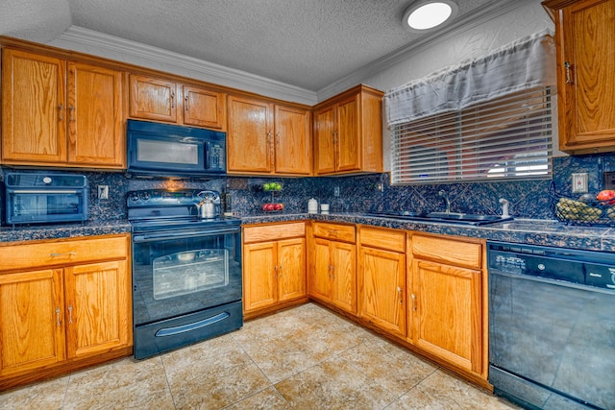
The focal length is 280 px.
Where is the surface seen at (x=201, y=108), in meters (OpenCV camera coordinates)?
(-1.00, -0.91, 2.67)

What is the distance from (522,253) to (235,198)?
8.49 ft

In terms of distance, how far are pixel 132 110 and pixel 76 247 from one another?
1.16m

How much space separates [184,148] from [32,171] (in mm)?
1118

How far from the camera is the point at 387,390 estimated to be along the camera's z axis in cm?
171

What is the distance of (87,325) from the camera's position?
1951 millimetres

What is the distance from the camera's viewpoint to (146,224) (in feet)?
7.08

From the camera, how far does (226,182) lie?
3.11 m

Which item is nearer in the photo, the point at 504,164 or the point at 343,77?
the point at 504,164

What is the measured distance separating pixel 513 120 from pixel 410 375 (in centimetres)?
192

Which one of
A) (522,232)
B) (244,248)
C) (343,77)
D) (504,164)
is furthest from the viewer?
(343,77)

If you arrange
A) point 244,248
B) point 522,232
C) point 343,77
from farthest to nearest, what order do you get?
point 343,77, point 244,248, point 522,232

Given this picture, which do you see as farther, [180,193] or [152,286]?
[180,193]

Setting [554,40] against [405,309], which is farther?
[405,309]

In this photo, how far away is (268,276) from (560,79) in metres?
2.56

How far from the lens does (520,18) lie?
1.99 meters

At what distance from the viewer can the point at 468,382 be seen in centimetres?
176

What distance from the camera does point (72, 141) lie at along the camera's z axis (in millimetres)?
2131

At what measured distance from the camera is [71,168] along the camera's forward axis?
2266 millimetres

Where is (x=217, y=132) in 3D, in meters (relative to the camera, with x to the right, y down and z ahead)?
(-0.86, -0.70, 2.70)

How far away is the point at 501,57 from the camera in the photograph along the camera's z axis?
201 cm

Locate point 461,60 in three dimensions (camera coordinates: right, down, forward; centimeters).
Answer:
(125, -117, 230)

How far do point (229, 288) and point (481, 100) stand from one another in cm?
252
